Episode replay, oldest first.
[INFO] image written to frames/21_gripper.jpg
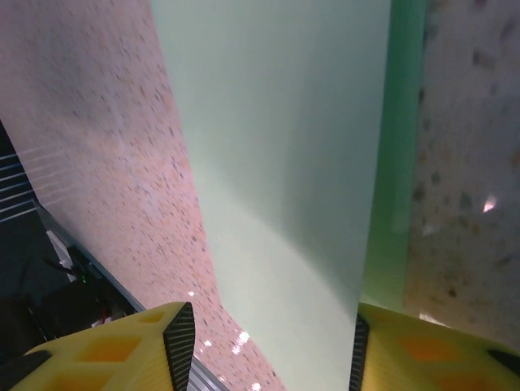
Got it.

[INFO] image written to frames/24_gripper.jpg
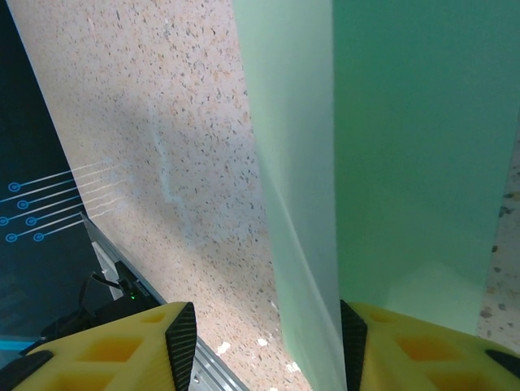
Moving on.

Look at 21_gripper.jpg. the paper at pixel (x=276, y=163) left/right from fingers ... Right: 0.004 m
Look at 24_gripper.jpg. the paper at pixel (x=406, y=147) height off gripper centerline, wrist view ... Up: 0.044 m
